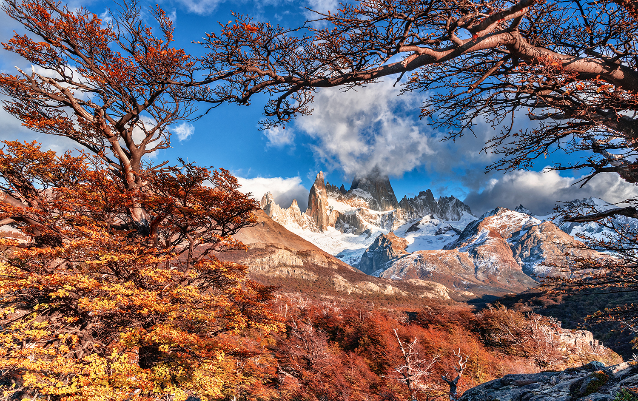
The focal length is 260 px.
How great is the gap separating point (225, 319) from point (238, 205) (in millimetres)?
5694

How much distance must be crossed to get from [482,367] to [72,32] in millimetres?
34792

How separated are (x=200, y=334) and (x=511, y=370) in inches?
1084

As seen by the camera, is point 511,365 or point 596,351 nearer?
point 511,365

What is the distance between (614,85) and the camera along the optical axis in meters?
4.05

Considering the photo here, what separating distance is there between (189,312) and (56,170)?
861 cm

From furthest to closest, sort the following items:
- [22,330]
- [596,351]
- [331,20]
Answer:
[596,351] > [22,330] > [331,20]

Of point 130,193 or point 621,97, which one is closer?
point 621,97

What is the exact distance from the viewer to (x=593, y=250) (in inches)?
225

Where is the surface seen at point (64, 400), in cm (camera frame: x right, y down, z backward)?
(-846, 666, -860)

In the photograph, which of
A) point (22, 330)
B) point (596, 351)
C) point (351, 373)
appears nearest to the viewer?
point (22, 330)

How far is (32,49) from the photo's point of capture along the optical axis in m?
7.86

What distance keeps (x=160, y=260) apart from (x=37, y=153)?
6.68 metres

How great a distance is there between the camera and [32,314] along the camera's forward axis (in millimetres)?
10234

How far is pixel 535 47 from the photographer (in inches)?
153

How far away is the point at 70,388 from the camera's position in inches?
339

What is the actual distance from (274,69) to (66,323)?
13.8 metres

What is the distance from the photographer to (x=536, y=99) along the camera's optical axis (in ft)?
15.5

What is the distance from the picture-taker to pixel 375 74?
375 centimetres

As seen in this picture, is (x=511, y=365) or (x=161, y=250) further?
(x=511, y=365)

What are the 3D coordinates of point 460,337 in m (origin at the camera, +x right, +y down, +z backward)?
(16.67, 16.04, -30.38)

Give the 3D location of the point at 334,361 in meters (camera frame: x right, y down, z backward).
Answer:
(1.50, 15.12, -24.31)

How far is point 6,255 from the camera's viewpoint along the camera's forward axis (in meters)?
13.4
